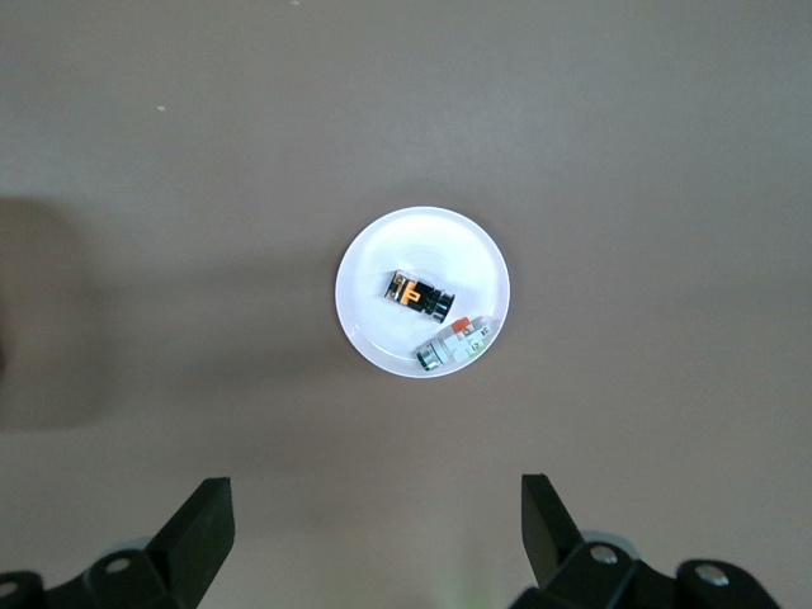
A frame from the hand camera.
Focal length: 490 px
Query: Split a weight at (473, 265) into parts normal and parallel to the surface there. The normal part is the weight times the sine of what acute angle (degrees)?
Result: 85
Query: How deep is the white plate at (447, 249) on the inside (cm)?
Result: 1.5
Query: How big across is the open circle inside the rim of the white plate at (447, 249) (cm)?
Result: 17.5
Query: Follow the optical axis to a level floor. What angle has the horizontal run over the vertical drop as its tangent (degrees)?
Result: 13
